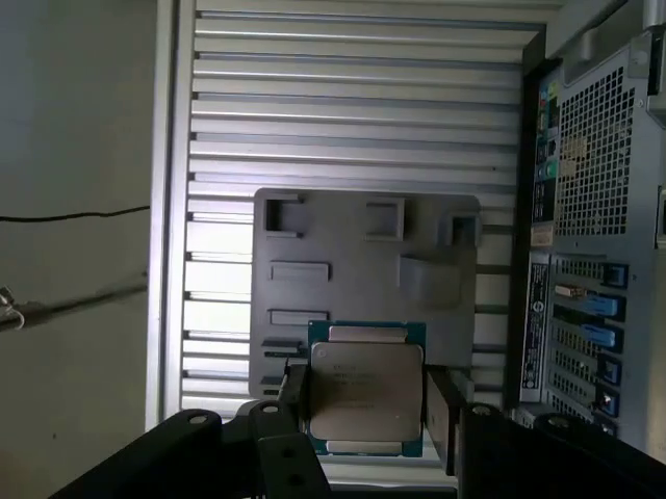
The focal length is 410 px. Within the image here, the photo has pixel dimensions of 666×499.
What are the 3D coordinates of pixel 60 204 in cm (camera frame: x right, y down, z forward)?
(-84.2, -15.6, 125.6)

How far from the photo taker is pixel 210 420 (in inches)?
4.04

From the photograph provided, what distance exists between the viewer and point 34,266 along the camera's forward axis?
4.120ft

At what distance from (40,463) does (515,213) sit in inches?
63.21

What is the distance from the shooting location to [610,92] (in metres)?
0.275

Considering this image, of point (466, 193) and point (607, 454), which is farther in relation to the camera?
point (466, 193)

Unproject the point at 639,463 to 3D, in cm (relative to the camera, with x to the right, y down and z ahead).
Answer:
(6.6, 4.5, 8.7)

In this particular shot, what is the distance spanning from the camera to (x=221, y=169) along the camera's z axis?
0.405 meters

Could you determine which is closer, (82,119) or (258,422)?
(258,422)

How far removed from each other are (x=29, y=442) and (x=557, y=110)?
65.56 inches

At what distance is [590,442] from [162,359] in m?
0.397

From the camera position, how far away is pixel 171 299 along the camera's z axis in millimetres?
411

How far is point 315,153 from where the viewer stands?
403 millimetres

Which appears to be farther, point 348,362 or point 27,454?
point 27,454

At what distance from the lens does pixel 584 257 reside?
30.8 cm

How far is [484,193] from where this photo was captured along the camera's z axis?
15.78 inches

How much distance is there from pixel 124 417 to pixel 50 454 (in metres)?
0.276
